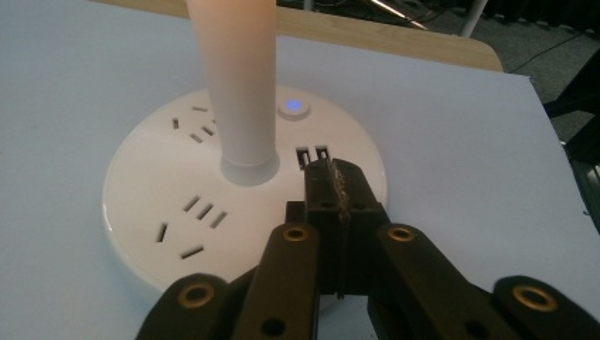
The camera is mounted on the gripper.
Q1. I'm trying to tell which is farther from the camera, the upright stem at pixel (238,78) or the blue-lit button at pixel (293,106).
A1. The blue-lit button.

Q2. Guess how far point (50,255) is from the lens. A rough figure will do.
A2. 13 cm.

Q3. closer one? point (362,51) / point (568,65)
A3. Point (362,51).

